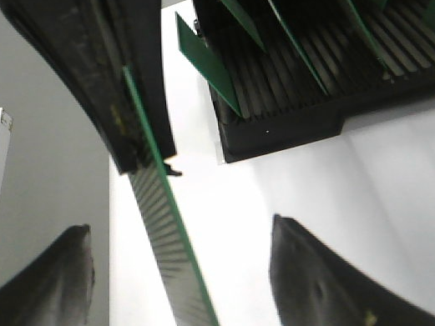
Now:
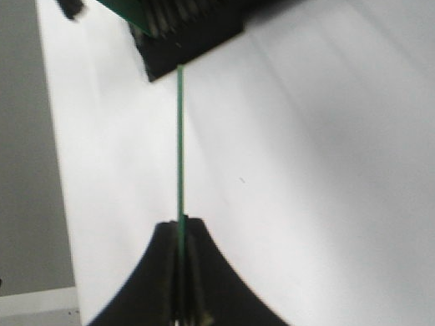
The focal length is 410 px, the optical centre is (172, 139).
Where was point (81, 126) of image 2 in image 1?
hidden
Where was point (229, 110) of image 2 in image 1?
[315, 218]
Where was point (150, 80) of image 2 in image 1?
[226, 160]
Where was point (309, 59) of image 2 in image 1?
[415, 185]
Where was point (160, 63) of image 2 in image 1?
[241, 145]
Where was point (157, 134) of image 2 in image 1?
[227, 222]
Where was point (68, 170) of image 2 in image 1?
[119, 235]
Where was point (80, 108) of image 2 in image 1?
hidden
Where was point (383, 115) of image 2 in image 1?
out of view
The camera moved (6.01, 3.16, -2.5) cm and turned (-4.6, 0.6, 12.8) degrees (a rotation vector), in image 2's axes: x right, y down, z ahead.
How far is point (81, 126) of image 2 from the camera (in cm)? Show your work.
Match in image 1: hidden, so can't triangulate
Depth by eye ≈ 38.1 cm
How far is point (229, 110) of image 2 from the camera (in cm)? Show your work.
Match in image 1: (315, 218)
Lens distortion: small
With the camera's turn undone = (315, 218) rotated by (4.6, -0.6, -12.8) degrees = (319, 152)
Shift in x = 319 - 229 = 90 px
Pixels from centre = 319 - 172 = 147 px
Depth = (focal length × move right - pixels from centre × move ahead) / shift = (410 × 6.01 - 147 × (-2.5)) / 90 = (2464.1 - (-367.5)) / 90 = 2831.6 / 90 = 31.5 cm
